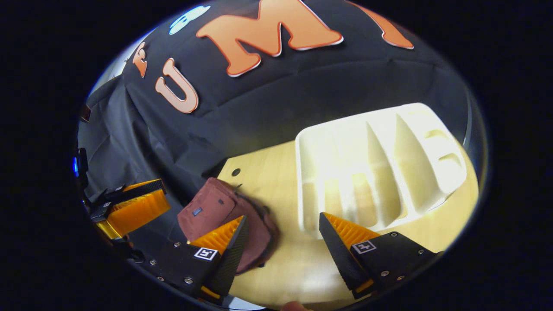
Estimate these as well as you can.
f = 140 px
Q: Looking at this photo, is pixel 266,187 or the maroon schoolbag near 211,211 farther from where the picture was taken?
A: Pixel 266,187
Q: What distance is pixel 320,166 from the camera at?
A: 38.3 centimetres
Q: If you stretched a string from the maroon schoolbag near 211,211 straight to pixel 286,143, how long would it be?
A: 44.7 centimetres
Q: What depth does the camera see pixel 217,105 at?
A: 45.8 centimetres
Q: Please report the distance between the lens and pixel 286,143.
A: 62.8 centimetres
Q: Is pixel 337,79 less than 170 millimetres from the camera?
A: No
